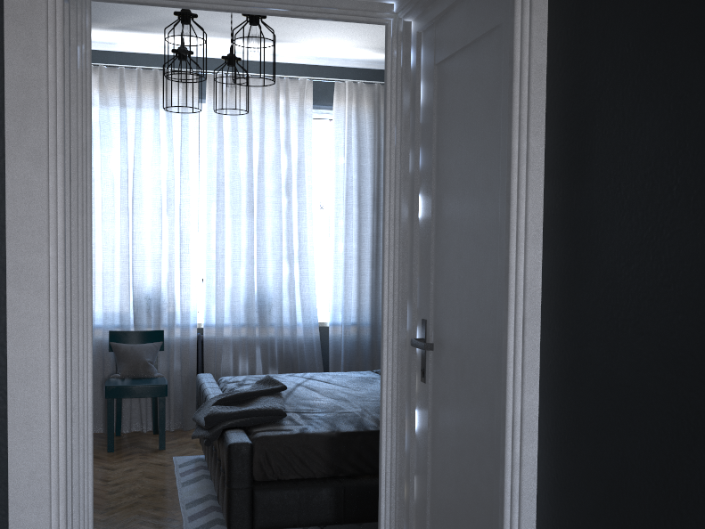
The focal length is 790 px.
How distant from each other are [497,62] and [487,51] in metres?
0.08

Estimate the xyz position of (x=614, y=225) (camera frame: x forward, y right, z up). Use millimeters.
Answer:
(1534, 503, 74)

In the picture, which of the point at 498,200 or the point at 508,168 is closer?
the point at 508,168

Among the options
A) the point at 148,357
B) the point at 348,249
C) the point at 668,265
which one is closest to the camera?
the point at 668,265

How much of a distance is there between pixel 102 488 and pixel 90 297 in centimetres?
248

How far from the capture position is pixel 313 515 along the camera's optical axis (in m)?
3.48

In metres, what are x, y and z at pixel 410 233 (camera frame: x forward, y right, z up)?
(2.69, 0.20, 0.10)

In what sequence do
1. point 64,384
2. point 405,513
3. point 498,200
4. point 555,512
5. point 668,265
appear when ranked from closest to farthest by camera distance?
point 668,265 → point 64,384 → point 555,512 → point 498,200 → point 405,513

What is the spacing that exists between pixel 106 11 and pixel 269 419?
317cm

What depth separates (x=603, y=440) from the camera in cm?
155

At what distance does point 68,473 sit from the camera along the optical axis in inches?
93.7

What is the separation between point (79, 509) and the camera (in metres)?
2.45

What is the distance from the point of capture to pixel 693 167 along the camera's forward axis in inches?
52.0

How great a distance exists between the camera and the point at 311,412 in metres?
3.90

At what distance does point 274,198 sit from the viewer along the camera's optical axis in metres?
6.24

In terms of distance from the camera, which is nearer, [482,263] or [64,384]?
[64,384]

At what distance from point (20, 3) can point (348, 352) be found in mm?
5078

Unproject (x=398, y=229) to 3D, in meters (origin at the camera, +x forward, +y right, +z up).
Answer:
(2.71, 0.16, 0.12)

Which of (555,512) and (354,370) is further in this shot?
(354,370)

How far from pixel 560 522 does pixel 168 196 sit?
15.8 ft

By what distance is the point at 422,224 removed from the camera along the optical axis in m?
2.62

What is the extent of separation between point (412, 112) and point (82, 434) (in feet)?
4.93

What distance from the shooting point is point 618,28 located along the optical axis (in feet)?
5.04
